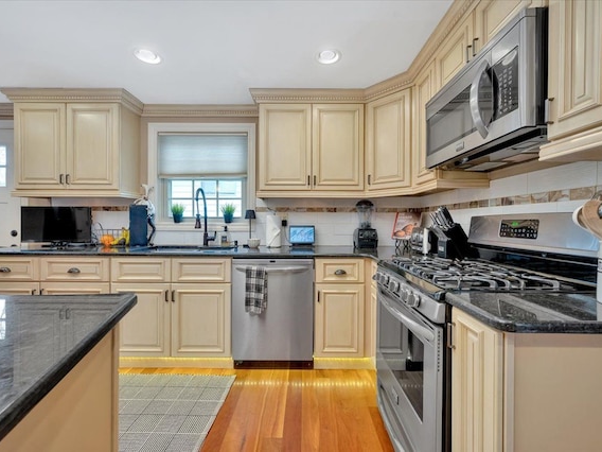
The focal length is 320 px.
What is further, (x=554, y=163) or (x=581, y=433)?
(x=554, y=163)

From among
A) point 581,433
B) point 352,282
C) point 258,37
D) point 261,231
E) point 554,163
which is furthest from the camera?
point 261,231

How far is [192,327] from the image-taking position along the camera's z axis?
8.15 ft

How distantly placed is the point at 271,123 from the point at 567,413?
2.53m

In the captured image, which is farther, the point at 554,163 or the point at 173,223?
the point at 173,223

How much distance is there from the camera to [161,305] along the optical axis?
2.48 metres

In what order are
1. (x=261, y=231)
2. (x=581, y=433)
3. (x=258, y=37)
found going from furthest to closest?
(x=261, y=231), (x=258, y=37), (x=581, y=433)

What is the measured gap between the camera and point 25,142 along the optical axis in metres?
2.79

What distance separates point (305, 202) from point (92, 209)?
2077mm

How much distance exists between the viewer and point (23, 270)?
2490 millimetres

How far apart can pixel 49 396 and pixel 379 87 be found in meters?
2.71

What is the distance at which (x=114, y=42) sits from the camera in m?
2.08

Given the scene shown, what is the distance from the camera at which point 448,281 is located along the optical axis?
1.23m

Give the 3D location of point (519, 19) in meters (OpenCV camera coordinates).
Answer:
(0.78, -0.73, 1.13)

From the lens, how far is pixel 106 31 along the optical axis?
6.44 ft

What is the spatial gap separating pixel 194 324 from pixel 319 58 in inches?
85.4

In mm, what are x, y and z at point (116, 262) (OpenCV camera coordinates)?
(-1432, 284, 2486)

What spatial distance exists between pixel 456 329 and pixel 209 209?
2637mm

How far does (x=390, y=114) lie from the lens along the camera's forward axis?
2595 millimetres

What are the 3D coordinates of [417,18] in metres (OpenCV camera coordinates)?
(0.67, -1.19, 1.83)

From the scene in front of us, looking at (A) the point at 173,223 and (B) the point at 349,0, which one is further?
(A) the point at 173,223

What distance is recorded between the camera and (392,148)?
2577mm

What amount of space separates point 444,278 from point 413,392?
0.50 metres
